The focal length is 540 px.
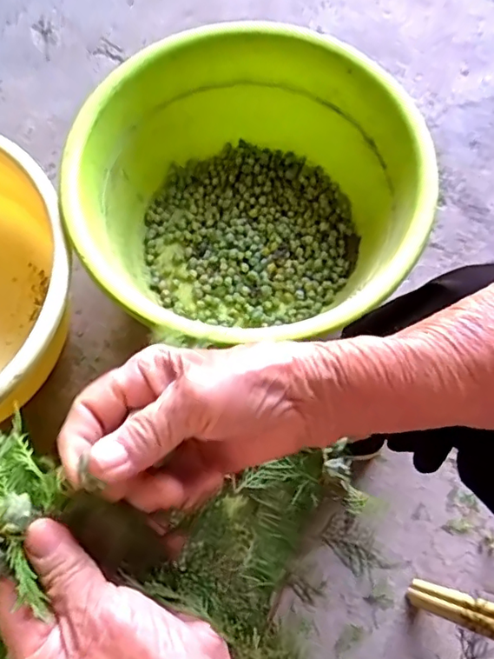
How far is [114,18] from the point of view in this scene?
1.019 m

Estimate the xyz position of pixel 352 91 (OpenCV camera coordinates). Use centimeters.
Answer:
(13.9, -31.6, 75.9)

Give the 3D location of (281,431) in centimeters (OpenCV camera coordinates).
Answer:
(1.7, 5.1, 26.7)

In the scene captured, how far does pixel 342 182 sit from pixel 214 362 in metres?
0.670

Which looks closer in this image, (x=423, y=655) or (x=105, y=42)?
(x=423, y=655)

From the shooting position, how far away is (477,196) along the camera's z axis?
2.984ft

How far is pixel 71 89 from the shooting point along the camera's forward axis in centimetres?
95.0

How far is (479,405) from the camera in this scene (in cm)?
27.9

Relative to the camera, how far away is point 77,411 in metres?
0.260

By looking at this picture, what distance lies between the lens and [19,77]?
96.3cm

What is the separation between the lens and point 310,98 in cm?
81.1

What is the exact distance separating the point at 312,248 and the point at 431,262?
19.6 centimetres

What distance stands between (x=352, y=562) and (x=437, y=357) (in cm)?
14.6

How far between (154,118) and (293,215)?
0.251 meters

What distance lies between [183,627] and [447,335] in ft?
0.614

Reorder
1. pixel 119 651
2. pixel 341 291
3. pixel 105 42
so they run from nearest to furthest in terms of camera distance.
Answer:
1. pixel 119 651
2. pixel 341 291
3. pixel 105 42

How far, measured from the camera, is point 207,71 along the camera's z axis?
782 millimetres

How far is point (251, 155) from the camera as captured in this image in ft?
2.882

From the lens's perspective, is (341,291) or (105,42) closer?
(341,291)

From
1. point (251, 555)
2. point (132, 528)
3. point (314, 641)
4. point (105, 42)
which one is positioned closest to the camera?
point (132, 528)

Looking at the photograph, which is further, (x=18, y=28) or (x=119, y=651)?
(x=18, y=28)

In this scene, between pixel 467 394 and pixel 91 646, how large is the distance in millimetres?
207

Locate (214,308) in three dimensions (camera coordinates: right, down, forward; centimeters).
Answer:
(-5.0, -3.0, 80.6)
